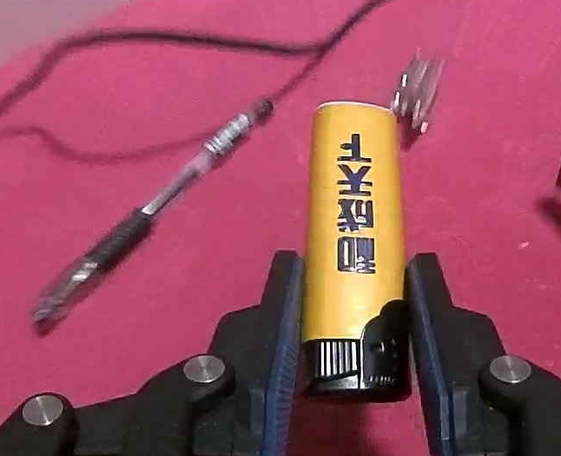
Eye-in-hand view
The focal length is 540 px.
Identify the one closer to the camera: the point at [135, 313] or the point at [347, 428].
the point at [347, 428]
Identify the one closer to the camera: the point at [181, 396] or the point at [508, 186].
the point at [181, 396]
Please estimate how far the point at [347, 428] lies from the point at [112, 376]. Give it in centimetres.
8.3 cm
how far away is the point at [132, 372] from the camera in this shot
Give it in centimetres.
18.2 cm
